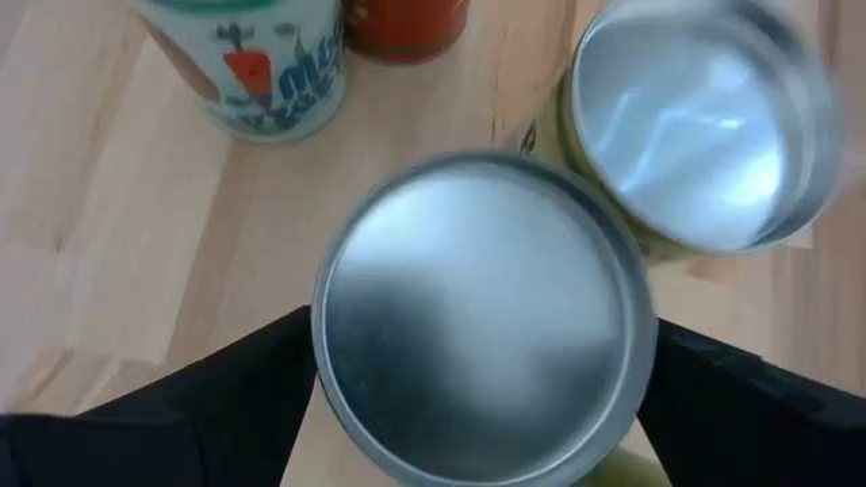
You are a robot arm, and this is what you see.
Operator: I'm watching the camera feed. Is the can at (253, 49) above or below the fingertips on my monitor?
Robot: In the image, the can at (253, 49) is above the fingertips.
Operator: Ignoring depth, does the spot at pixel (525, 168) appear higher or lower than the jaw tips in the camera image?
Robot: In the camera image, the spot at pixel (525, 168) appears higher than the jaw tips.
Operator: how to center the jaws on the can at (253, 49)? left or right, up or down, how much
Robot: 61 millimetres left and 64 millimetres up.
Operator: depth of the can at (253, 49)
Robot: 123 millimetres, roughly.
